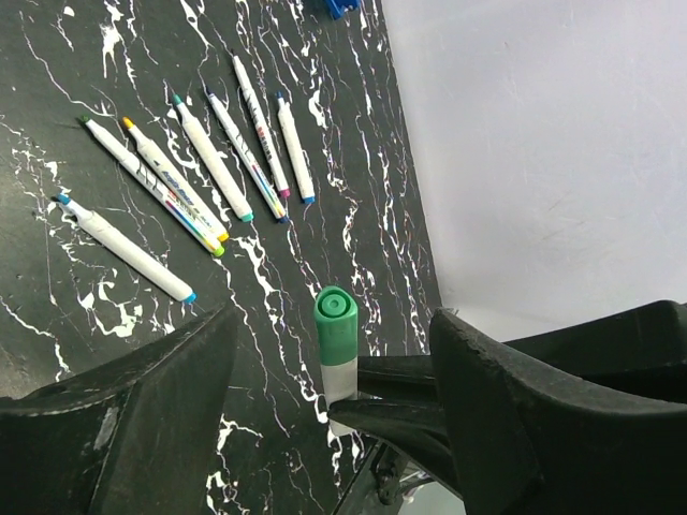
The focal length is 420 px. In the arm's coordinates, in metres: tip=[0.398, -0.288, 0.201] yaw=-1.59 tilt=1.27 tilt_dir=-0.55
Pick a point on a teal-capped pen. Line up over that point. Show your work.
Teal-capped pen: at (335, 306)
Where the gripper would land: (70, 306)
Offset right in the image ≈ -0.027 m, after correcting for the viewing angle (in raw pixels, the point is right of the landing spot)
Offset up in the image ≈ 0.003 m
Image right, in the arm's axes = (cos(yaw), sin(yaw)) = (cos(-1.59), sin(-1.59)) = (-0.019, -1.000)
Image up, in the arm's axes = (-sin(yaw), cos(yaw)) = (1.000, -0.019)
Move = offset right * image right + offset up * image up = -0.027 * (-0.019, -1.000) + 0.003 * (1.000, -0.019) = (0.004, 0.027) m
New position = tip + move = (0.398, -0.288) + (0.004, 0.027) = (0.402, -0.261) m
Distance to move = sqrt(0.004^2 + 0.027^2) = 0.027 m
Lined up before the move (within 0.02 m)? 0.027 >= 0.02, so no
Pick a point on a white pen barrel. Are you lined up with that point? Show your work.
White pen barrel: at (120, 246)
Where the gripper would land: (70, 306)
Offset right in the image ≈ 0.024 m
Offset up in the image ≈ 0.038 m
Image right, in the arm's axes = (cos(yaw), sin(yaw)) = (cos(-1.59), sin(-1.59)) = (-0.019, -1.000)
Image up, in the arm's axes = (-sin(yaw), cos(yaw)) = (1.000, -0.019)
Move = offset right * image right + offset up * image up = 0.024 * (-0.019, -1.000) + 0.038 * (1.000, -0.019) = (0.038, -0.025) m
New position = tip + move = (0.398, -0.288) + (0.038, -0.025) = (0.436, -0.313) m
Distance to move = sqrt(0.038^2 + (-0.025)^2) = 0.045 m
Lined up (within 0.02 m)? 0.045 >= 0.02, so no
